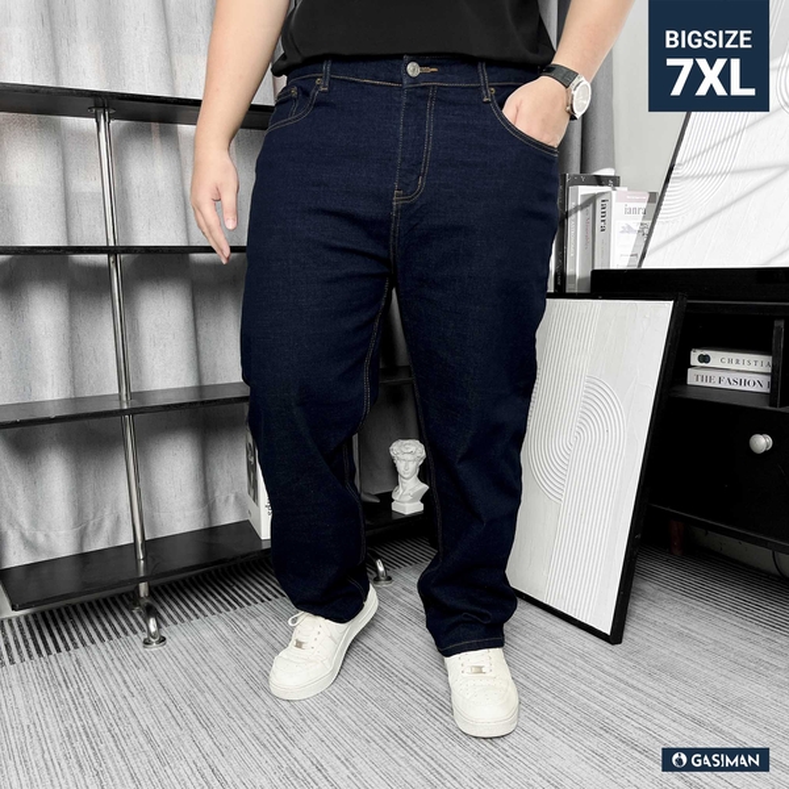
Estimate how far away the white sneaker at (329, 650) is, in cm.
141.1
